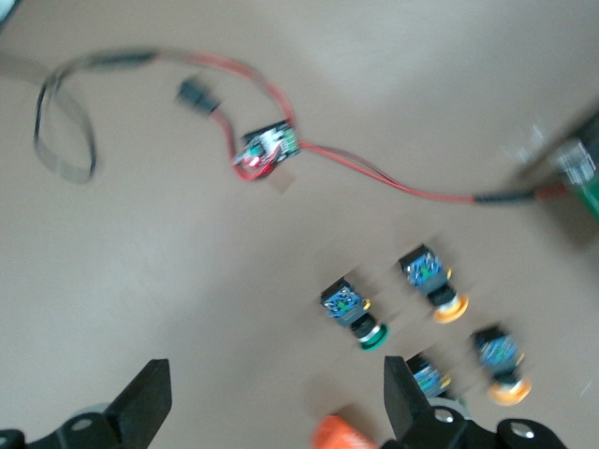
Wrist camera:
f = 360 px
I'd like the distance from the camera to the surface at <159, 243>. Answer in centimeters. It's 39.9 cm away.
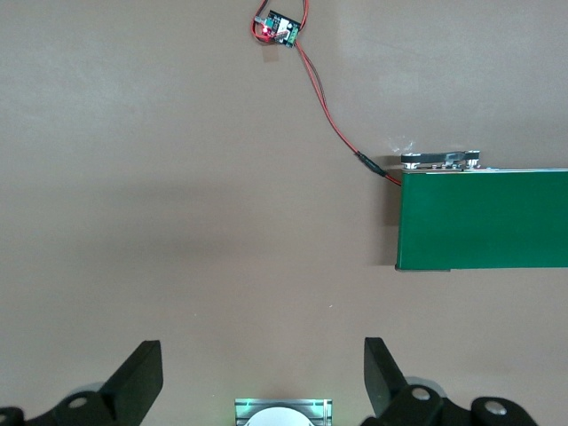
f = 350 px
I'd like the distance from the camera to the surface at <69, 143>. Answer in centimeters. It's 55.7 cm away.
